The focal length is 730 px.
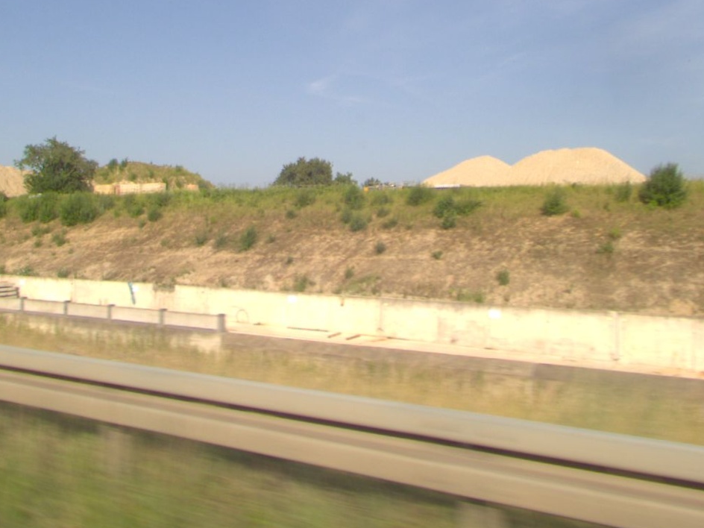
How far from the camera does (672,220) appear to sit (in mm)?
43046

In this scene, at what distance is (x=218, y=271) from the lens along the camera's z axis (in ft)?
163

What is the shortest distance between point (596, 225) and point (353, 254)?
48.8 feet

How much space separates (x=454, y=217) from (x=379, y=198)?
755cm

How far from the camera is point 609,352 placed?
95.6ft

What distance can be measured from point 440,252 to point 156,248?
22.9 metres

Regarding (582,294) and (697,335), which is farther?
(582,294)

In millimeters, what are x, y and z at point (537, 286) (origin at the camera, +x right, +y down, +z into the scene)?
(9783, 1068, 40025)

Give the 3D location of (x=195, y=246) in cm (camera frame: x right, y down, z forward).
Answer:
(-1190, -128, 5449)

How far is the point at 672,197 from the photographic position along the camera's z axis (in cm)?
4402

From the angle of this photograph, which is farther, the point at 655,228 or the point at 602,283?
the point at 655,228

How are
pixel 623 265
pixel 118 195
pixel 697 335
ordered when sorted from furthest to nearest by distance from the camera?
pixel 118 195, pixel 623 265, pixel 697 335

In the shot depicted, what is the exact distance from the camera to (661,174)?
4546cm

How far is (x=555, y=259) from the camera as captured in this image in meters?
42.1

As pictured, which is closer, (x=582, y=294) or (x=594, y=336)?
(x=594, y=336)

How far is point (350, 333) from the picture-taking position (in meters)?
34.3

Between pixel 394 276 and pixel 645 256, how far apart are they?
13.7 metres

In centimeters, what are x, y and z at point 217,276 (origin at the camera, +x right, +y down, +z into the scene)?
(-908, 80, 4886)

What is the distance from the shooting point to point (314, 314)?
3519 centimetres

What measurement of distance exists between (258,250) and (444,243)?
527 inches

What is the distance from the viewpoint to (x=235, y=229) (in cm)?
5566

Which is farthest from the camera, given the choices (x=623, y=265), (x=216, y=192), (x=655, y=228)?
(x=216, y=192)

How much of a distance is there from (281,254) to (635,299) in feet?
74.5
